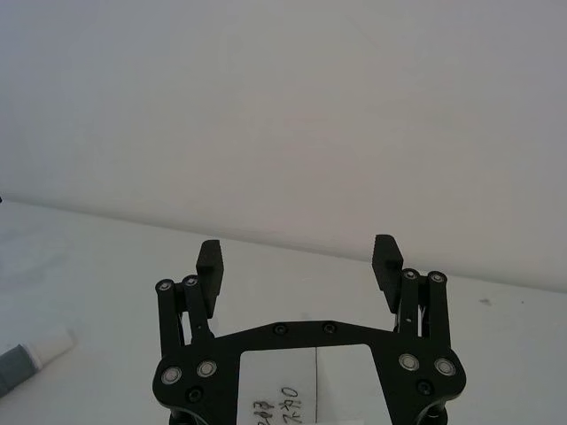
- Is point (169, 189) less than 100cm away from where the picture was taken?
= yes
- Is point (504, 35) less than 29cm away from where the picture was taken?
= no
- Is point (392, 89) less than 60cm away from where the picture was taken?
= yes
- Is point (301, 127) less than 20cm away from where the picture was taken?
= no
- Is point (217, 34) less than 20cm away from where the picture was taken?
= no
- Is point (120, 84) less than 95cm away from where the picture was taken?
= yes
